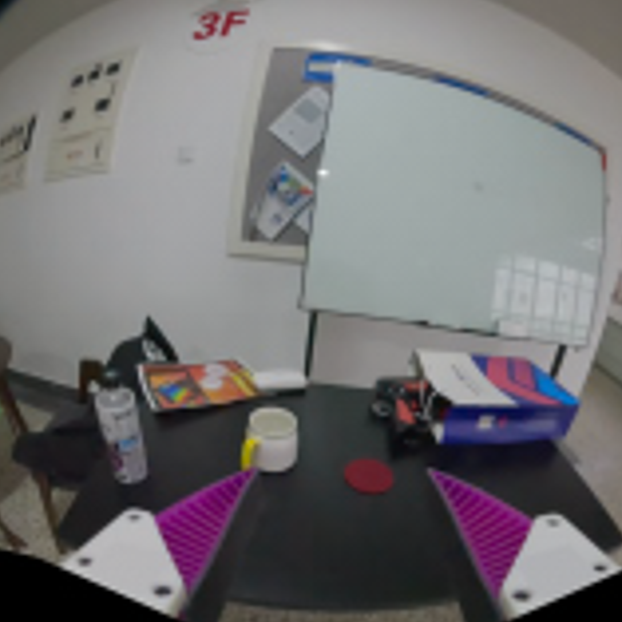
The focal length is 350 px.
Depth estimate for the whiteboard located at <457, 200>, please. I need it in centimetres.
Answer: ~105.2 centimetres.
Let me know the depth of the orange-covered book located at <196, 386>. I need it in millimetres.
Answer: ~782 millimetres.
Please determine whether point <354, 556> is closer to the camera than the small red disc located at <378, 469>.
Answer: Yes.
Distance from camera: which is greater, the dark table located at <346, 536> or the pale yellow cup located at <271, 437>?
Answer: The pale yellow cup.
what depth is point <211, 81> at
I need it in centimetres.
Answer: ~129.5 centimetres.
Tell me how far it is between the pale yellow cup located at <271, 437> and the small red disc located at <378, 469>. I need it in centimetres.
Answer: ~21.2 centimetres.
